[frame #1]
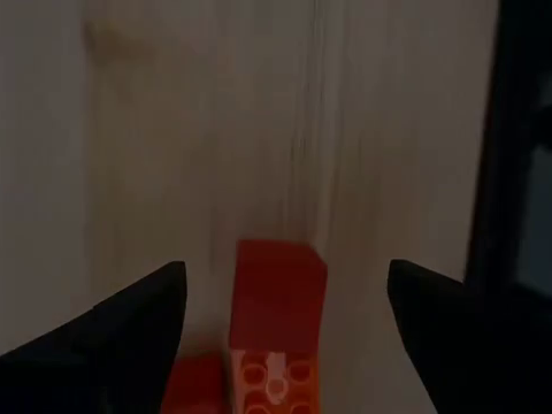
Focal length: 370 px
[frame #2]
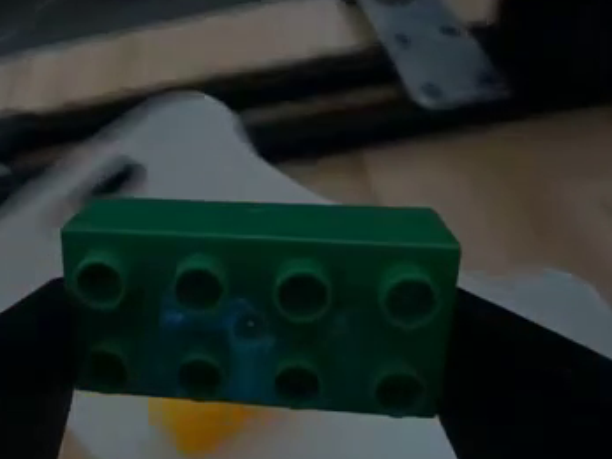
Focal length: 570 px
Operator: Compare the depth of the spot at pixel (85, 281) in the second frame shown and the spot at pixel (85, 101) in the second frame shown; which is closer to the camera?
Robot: the spot at pixel (85, 281) in the second frame shown
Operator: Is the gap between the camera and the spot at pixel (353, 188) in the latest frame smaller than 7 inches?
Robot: no
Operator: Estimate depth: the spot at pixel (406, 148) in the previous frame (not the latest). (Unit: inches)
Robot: 5.7 inches
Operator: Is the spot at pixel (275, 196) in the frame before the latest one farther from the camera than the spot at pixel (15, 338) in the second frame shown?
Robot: yes
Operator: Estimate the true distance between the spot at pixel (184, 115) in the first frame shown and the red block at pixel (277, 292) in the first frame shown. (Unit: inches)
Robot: 2.9 inches
